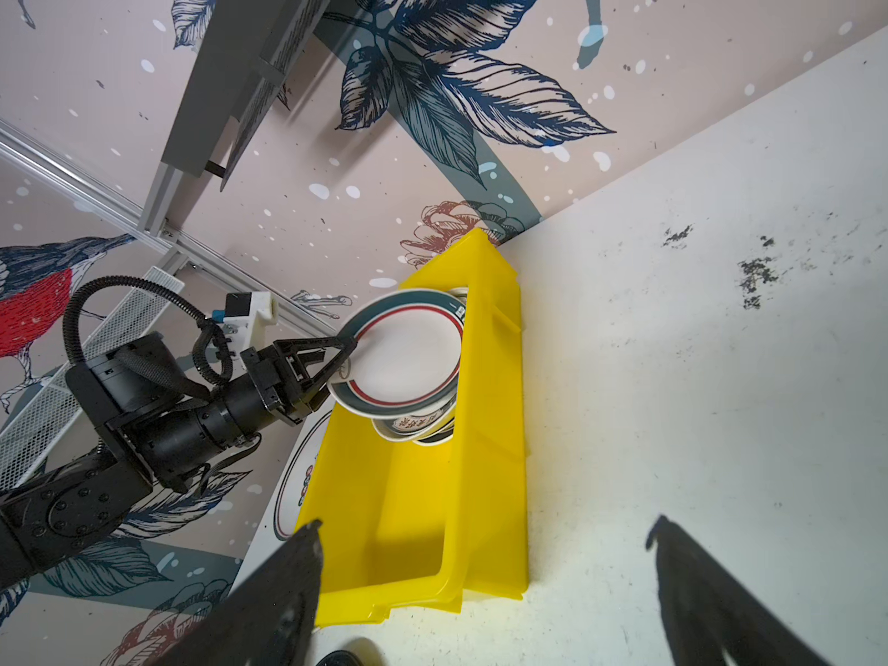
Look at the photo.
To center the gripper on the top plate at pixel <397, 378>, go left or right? Left.
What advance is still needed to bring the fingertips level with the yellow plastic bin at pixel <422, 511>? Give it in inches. ~8.6 in.
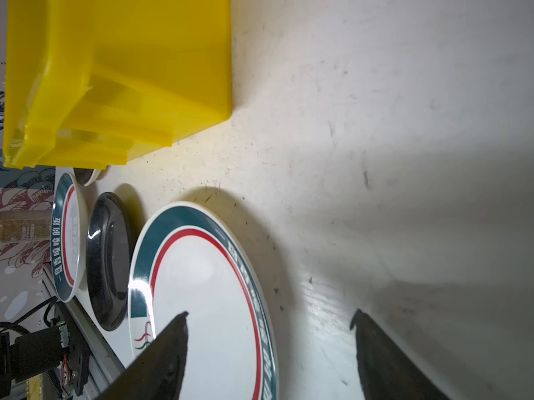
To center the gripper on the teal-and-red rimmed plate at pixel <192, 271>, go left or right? Left.
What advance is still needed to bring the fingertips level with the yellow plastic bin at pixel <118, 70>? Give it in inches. ~1.9 in.
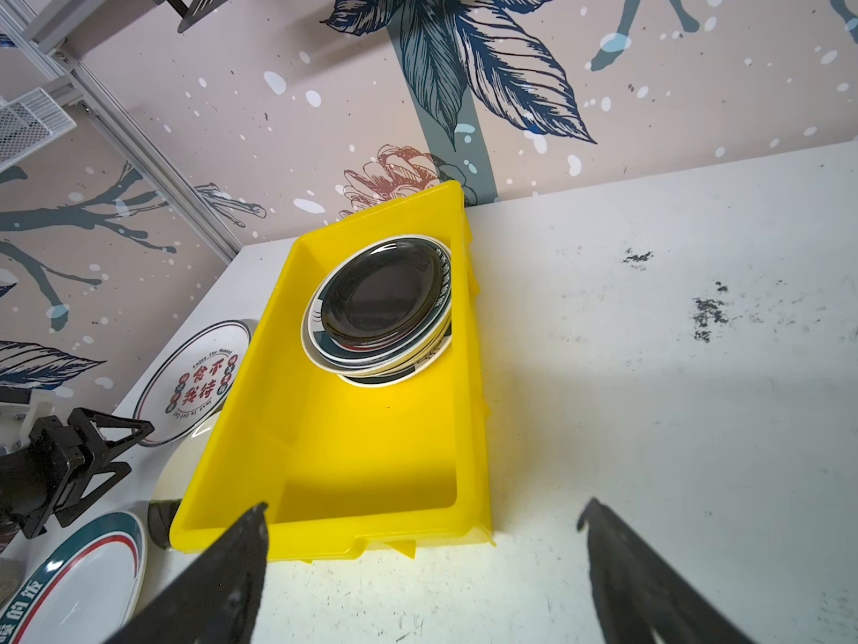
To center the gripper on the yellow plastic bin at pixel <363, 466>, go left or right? Left.
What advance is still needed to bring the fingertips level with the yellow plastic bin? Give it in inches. ~7.7 in.
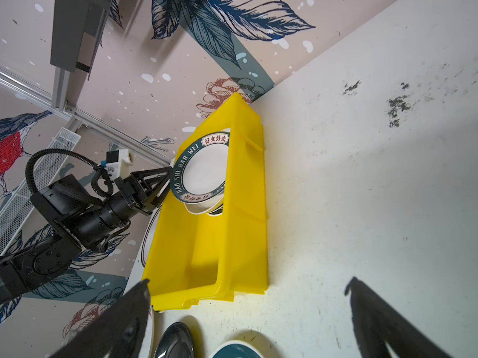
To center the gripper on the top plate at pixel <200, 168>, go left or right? Left.
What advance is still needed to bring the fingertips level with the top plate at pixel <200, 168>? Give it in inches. ~13.9 in.
